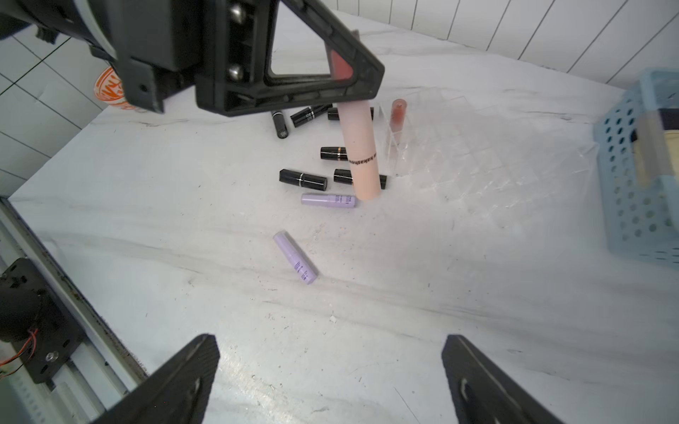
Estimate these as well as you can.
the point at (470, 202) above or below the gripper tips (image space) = above
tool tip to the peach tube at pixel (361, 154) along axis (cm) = 12.0
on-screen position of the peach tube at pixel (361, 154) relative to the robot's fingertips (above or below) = above
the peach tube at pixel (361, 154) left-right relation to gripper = right
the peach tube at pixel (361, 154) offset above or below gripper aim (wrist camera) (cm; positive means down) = -4.3
